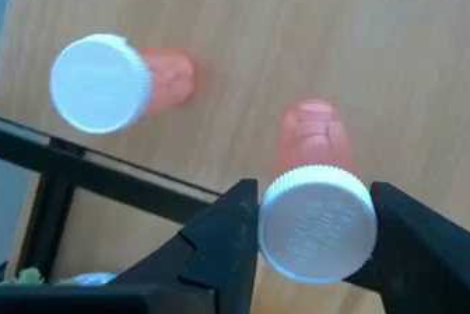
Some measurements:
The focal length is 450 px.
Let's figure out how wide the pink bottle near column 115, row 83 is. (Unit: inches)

1.0 inches

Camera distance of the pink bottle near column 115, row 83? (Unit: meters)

0.120 meters

